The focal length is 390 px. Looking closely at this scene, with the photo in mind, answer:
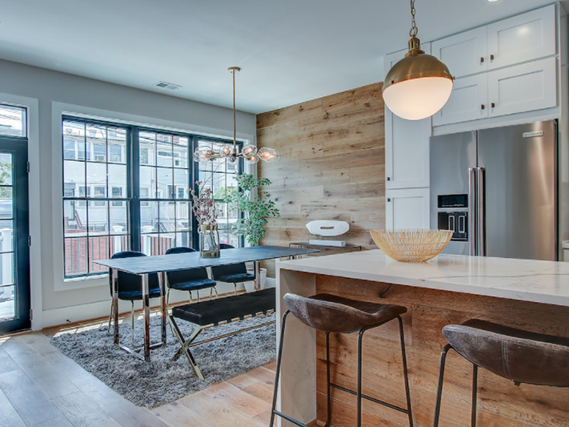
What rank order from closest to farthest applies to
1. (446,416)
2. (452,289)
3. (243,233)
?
(452,289) < (446,416) < (243,233)

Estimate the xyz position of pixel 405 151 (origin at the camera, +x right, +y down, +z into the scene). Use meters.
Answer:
(1.18, -0.61, 3.87)

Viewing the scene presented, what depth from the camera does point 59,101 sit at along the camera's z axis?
406 centimetres

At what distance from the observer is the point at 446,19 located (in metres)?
3.15

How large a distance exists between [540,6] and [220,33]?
2.46 metres

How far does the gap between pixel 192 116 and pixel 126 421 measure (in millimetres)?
3933

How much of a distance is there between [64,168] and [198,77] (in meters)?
1.76

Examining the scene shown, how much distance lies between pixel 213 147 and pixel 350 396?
14.2 feet

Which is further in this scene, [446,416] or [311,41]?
[311,41]

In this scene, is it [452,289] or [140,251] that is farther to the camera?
[140,251]

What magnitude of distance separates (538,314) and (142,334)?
330 centimetres

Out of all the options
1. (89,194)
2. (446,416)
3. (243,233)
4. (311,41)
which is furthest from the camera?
(243,233)

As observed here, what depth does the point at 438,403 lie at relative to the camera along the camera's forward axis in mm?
1332

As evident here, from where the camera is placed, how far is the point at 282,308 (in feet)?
6.59

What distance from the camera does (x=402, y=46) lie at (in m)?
3.67

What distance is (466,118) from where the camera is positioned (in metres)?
3.36

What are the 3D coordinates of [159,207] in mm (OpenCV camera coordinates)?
(-1606, -82, 5029)

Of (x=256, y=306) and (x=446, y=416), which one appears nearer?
(x=446, y=416)

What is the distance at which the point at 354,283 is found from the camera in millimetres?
2057

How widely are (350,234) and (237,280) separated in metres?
1.51

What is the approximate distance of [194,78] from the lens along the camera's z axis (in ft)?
14.4

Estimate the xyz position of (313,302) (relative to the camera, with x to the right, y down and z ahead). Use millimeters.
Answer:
(117, 363, 1611)

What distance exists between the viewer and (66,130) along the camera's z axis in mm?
4254
